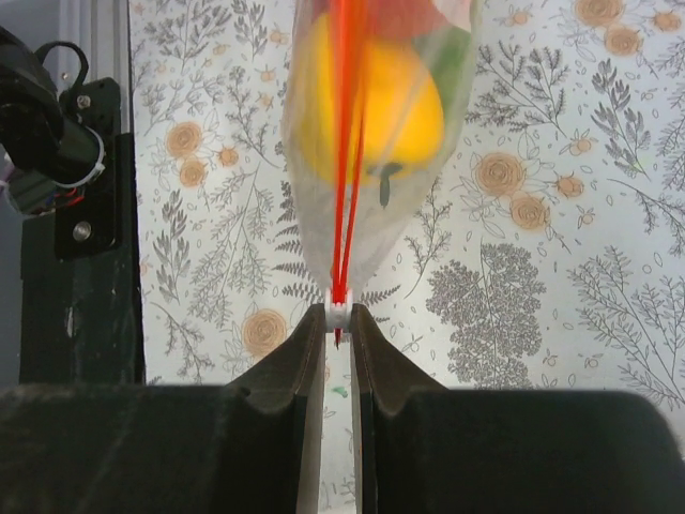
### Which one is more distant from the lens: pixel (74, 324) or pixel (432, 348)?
Pixel (74, 324).

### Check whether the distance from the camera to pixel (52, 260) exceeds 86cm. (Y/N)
N.

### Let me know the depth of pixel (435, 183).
Around 35.9cm.

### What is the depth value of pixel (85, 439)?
Around 3.2cm.

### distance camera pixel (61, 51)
Around 48.9cm.

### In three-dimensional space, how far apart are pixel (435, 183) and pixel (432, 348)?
Around 13.8cm.

